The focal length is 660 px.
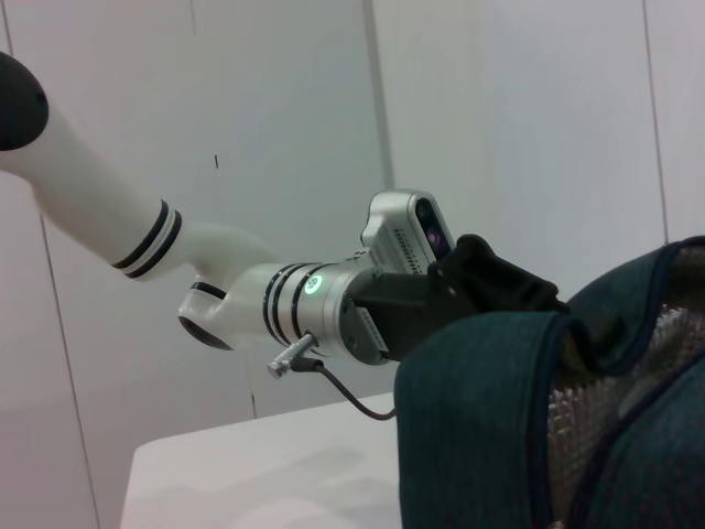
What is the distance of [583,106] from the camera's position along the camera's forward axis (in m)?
0.813

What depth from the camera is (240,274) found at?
1.502 ft

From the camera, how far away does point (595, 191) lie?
81.8 centimetres

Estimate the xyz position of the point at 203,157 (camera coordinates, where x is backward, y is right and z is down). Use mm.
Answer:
(-1438, -337, -239)

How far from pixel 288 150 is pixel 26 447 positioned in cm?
84.8

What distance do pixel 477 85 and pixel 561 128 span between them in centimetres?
22.6

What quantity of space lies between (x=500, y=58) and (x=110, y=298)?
945 millimetres

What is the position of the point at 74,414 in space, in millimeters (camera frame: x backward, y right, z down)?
(-1447, -614, 316)

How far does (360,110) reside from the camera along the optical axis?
1.473 meters

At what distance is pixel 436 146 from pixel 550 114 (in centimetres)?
36.9

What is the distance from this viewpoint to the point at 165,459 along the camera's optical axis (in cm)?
62.0

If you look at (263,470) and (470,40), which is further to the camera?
(470,40)

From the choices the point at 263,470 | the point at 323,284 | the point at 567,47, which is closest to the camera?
the point at 323,284

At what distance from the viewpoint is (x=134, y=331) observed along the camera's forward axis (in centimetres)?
144.8

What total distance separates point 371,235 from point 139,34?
3.880 ft

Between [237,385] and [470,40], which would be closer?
[470,40]

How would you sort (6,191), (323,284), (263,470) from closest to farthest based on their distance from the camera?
(323,284) < (263,470) < (6,191)

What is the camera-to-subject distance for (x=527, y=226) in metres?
0.978

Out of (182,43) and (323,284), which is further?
(182,43)

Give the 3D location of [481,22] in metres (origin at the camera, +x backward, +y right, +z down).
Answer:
(-1.004, 0.182, -0.367)

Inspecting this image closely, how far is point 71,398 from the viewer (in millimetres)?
1442

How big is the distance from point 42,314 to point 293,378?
54.8cm

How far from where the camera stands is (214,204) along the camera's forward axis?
1.449 metres
